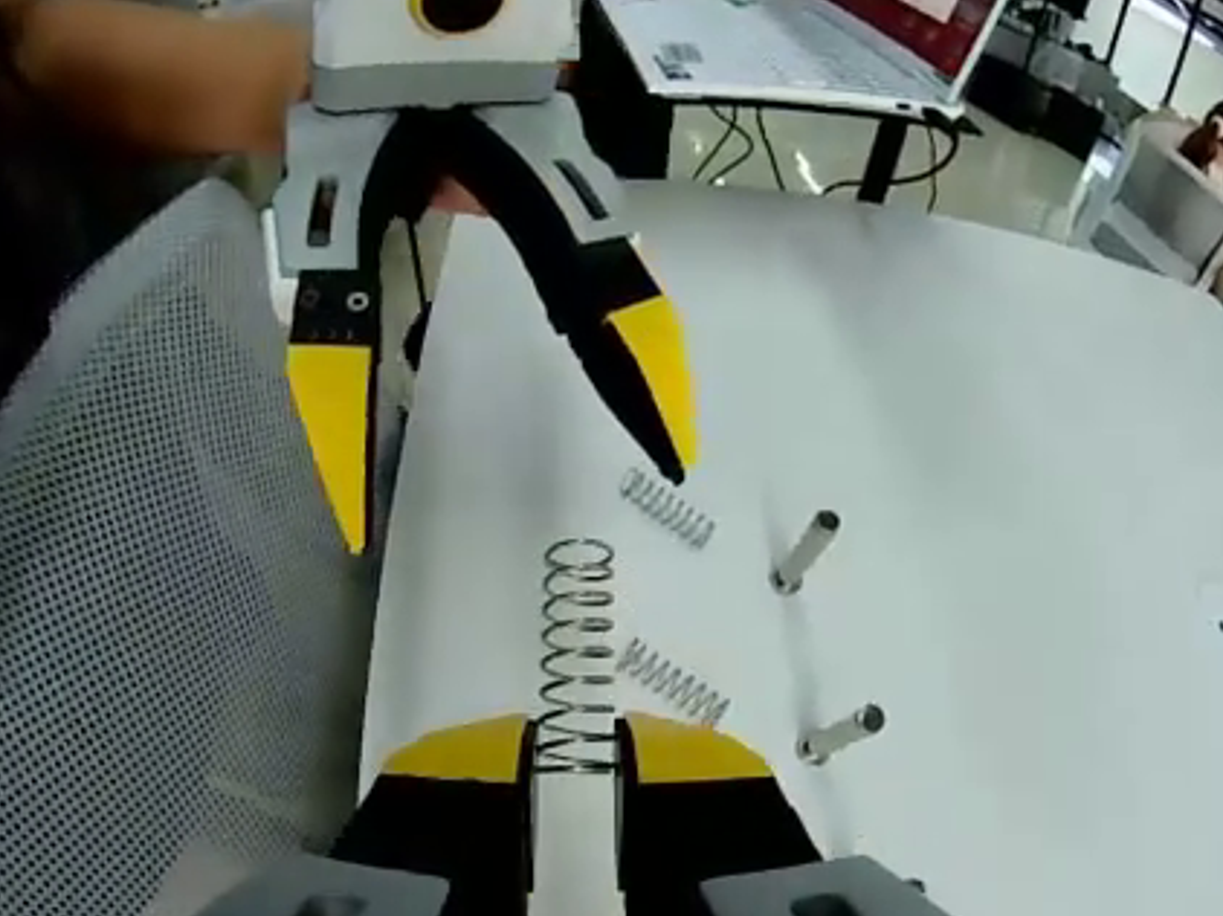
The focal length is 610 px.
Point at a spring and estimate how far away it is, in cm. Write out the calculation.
Position in the image: (670, 505)
Edges: (626, 476), (707, 537)
Size in pixels = sqrt((707 - 626)**2 + (537 - 476)**2) = 101 px
Physical size ~ 5.4 cm
Distance = focal length * physical size / size in pixels = 610 * 5.4 / 101 = 32.6 cm
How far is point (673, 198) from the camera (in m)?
0.515
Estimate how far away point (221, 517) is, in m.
0.236
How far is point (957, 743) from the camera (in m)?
0.229
